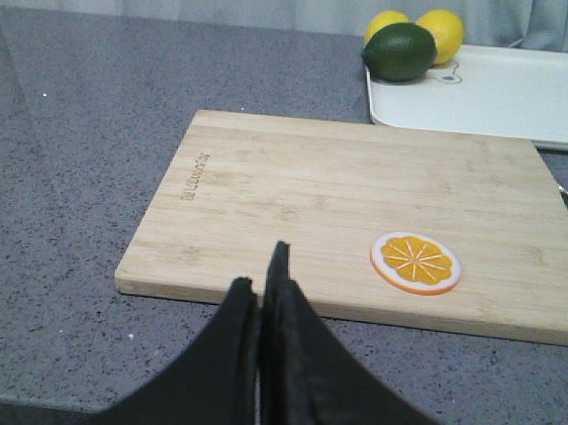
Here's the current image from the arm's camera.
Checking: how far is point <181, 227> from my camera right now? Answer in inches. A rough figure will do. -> 14
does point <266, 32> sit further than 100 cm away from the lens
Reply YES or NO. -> NO.
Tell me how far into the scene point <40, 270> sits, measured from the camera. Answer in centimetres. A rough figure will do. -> 34
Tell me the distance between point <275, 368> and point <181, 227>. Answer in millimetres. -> 268
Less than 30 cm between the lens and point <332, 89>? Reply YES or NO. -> NO.
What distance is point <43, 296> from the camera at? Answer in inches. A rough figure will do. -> 12
